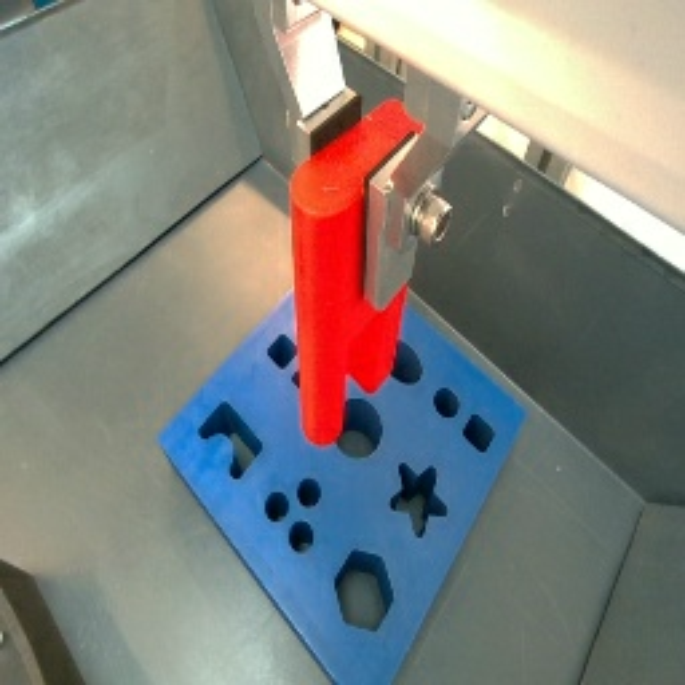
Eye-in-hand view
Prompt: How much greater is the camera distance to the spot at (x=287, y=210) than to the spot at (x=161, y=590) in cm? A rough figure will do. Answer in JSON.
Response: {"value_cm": 19}

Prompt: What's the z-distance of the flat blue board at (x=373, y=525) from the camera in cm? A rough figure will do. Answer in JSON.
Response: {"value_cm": 32}

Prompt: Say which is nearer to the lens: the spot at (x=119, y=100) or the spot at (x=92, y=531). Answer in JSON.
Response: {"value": "spot at (x=92, y=531)"}

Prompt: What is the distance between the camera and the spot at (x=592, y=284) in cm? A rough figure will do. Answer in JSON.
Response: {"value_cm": 36}

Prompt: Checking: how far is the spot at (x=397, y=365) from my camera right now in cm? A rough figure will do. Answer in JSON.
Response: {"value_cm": 42}

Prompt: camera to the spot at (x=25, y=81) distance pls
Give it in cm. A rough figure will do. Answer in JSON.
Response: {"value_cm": 39}

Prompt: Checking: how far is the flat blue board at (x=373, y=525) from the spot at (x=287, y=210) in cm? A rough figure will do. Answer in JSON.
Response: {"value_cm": 33}

